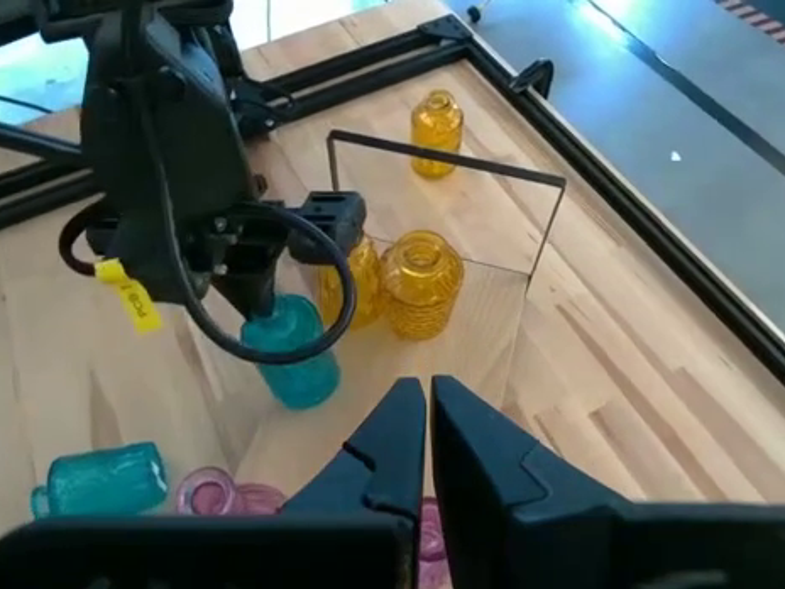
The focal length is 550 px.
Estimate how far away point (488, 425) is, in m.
0.080
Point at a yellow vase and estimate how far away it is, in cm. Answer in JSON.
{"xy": [422, 263], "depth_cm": 44.5}
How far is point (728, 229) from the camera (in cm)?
168.0
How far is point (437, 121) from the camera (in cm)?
62.6
